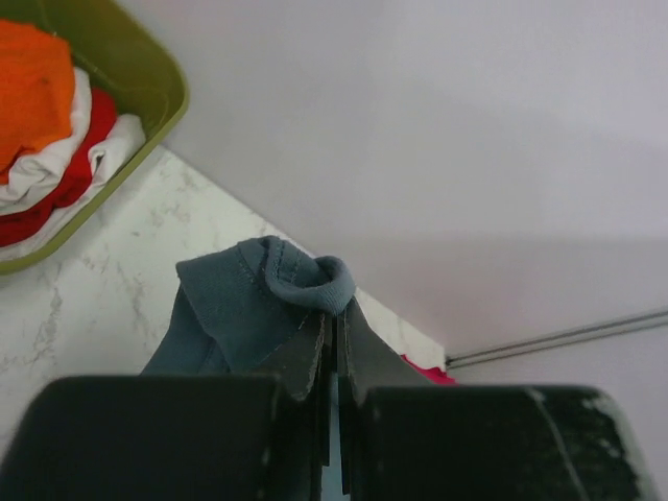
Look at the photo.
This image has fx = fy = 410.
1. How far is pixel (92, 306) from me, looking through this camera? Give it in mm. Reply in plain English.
519 mm, roughly.
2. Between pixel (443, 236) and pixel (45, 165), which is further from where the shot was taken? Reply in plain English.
Pixel (443, 236) is deeper.
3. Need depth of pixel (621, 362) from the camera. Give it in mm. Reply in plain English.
Roughly 855 mm.
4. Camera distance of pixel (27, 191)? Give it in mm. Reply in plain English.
It's 392 mm away.
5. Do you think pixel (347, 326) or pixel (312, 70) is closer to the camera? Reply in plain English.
Pixel (347, 326) is closer to the camera.
